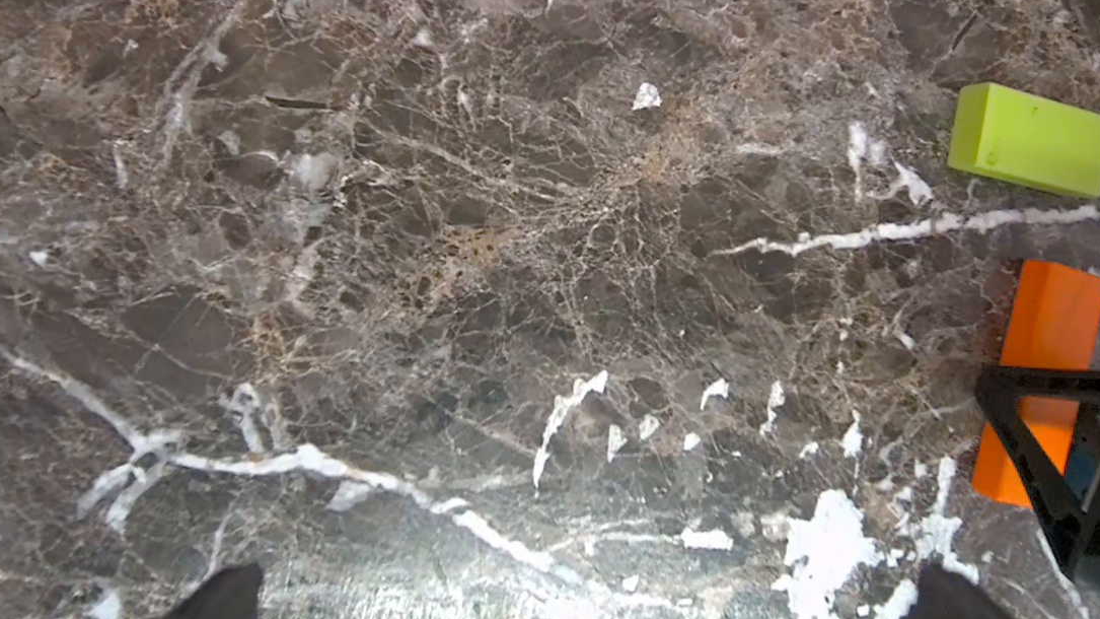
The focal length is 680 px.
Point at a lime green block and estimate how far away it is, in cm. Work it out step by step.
Location: (1030, 141)
Endpoints: (1021, 184), (1041, 98)
Span in pixels = √((1041 - 1021)² + (184 - 98)²) = 88 px
Real span ≈ 3.1 cm
Depth = focal length × real span / span in pixels = 680 × 3.1 / 88 = 24.0 cm
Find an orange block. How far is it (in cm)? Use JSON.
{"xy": [1057, 297], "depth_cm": 26.3}
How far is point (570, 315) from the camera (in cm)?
23.3
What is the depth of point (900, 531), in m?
0.27
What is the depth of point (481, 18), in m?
0.22
